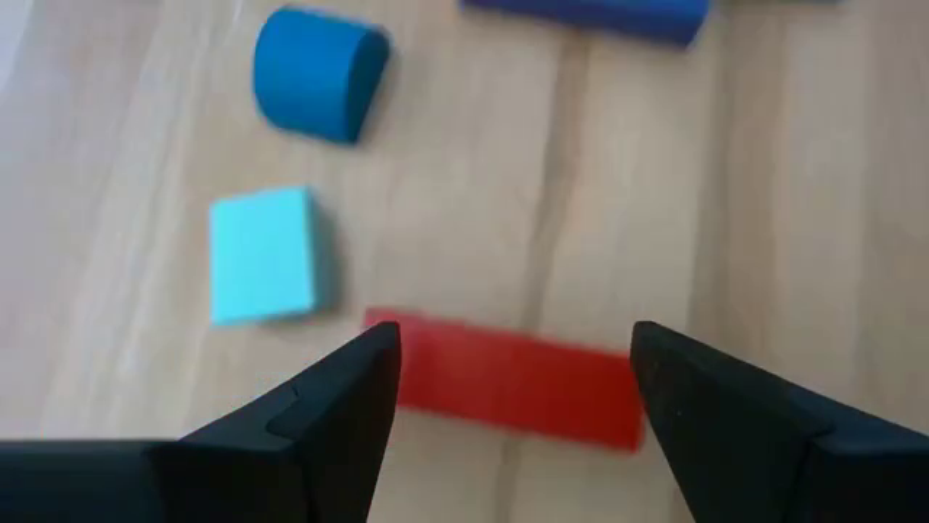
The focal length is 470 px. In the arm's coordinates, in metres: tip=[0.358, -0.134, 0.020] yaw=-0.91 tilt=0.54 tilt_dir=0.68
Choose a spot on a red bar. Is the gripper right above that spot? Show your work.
Red bar: at (517, 382)
Spot straight below the gripper: (507, 349)
Error right in the picture: about 0.002 m
Error up in the picture: about -0.008 m
Picture right, in the arm's axes = (cos(yaw), sin(yaw)) = (cos(-0.91), sin(-0.91)) = (0.614, -0.790)
Picture up, in the arm's axes = (-sin(yaw), cos(yaw)) = (0.790, 0.614)
Move = error right * picture right + error up * picture up = 0.002 * (0.614, -0.790) + (-0.008) * (0.790, 0.614) = (-0.005, -0.006) m
Goal = tip + move = (0.358, -0.134) + (-0.005, -0.006) = (0.353, -0.140) m
Distance to move = sqrt((-0.005)^2 + (-0.006)^2) = 0.008 m
Lined up (within 0.02 m)? 0.008 < 0.02, so yes
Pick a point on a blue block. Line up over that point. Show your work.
Blue block: at (321, 53)
Spot straight below the gripper: (507, 349)
Error right in the picture: about -0.051 m
Error up in the picture: about 0.083 m
Picture right, in the arm's axes = (cos(yaw), sin(yaw)) = (cos(-0.91), sin(-0.91)) = (0.614, -0.790)
Picture up, in the arm's axes = (-sin(yaw), cos(yaw)) = (0.790, 0.614)
Move = error right * picture right + error up * picture up = -0.051 * (0.614, -0.790) + 0.083 * (0.790, 0.614) = (0.034, 0.091) m
Goal = tip + move = (0.358, -0.134) + (0.034, 0.091) = (0.392, -0.043) m
Distance to move = sqrt(0.034^2 + 0.091^2) = 0.097 m
Lined up before moving (within 0.02 m)? 0.097 >= 0.02, so no
